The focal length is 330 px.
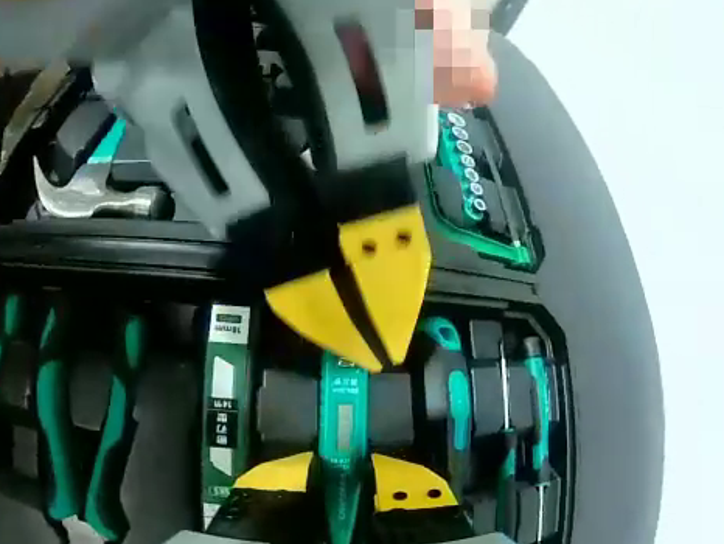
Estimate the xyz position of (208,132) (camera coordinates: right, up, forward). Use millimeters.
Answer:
(-37, 36, 70)

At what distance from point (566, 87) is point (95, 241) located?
71.1 cm

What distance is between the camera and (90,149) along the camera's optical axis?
0.136m

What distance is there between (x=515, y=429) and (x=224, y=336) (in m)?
0.148

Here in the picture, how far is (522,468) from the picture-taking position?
0.443 ft

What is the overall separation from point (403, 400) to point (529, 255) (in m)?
0.128

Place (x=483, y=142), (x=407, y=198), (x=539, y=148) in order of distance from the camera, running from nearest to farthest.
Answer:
(x=407, y=198) → (x=483, y=142) → (x=539, y=148)

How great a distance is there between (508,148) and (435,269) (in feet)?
0.504

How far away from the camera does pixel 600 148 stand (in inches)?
15.82

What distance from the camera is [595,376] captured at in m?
0.191

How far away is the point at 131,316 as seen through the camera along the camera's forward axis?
0.112 meters

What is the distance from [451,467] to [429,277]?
0.295ft

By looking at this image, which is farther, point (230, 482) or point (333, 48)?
point (230, 482)

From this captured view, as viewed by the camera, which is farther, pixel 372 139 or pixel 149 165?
pixel 149 165

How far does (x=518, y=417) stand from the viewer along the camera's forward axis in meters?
0.146

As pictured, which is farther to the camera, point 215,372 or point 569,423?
point 569,423

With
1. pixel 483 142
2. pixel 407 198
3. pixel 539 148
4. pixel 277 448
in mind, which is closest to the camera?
pixel 407 198

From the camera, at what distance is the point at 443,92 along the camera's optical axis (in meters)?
0.067

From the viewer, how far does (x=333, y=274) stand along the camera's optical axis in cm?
9.2

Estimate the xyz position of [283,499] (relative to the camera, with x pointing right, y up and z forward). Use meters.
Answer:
(-0.020, -0.058, 0.068)

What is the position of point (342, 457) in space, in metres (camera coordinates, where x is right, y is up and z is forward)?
(-0.007, -0.071, 0.111)

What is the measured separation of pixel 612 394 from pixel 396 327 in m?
0.229

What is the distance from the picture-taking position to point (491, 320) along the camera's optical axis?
0.167 metres
